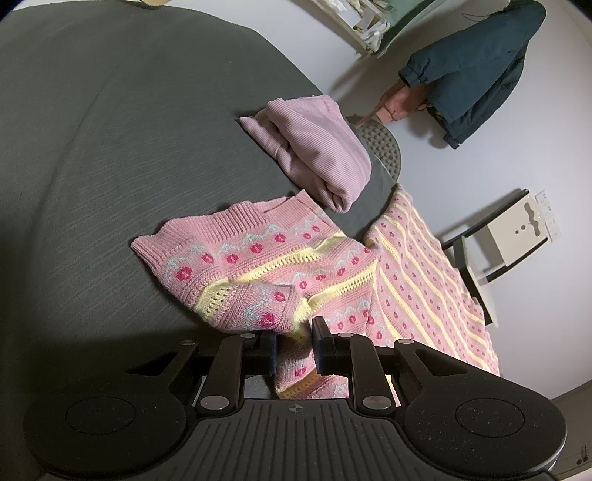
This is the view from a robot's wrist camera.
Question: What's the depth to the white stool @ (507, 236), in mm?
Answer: ~1222 mm

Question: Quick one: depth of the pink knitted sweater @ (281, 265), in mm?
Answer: ~170 mm

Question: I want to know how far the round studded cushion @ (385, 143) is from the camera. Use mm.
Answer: ~1376 mm

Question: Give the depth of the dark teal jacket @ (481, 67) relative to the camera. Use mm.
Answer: ~694 mm

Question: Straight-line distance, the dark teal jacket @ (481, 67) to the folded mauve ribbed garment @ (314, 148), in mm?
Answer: ~1075 mm

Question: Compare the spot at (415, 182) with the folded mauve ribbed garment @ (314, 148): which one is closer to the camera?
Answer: the folded mauve ribbed garment @ (314, 148)

